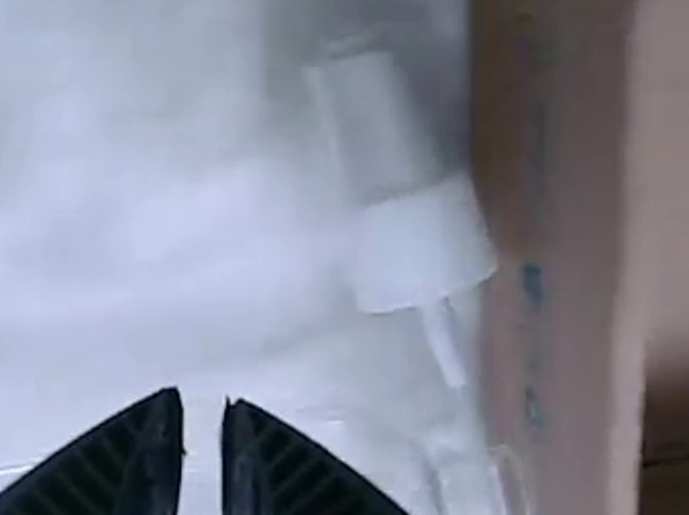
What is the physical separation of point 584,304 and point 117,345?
8.5 centimetres

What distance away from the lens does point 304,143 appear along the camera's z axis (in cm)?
17.0

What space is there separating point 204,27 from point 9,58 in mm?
34

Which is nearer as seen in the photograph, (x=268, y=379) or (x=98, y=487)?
(x=98, y=487)

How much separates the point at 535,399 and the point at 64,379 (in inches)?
3.41

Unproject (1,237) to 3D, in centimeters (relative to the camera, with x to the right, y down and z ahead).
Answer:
(-6.2, -0.4, 16.1)

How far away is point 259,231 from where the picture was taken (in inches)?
6.80

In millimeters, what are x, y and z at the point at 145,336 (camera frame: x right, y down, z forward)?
(-38, 15, 174)

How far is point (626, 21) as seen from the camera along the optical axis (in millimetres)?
113

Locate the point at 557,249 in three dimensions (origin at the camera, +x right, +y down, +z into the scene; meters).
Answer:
(0.031, -0.001, 0.143)

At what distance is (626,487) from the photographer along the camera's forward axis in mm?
139

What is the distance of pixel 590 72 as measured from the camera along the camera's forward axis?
0.124 metres

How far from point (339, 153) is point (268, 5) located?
0.093 feet

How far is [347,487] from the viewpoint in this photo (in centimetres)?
11.4

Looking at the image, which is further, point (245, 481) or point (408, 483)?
point (408, 483)

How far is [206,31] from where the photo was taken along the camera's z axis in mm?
160

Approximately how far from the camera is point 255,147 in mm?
168

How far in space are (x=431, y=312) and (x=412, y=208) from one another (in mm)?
32

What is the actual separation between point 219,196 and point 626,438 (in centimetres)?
8.0

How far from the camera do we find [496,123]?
16.1cm
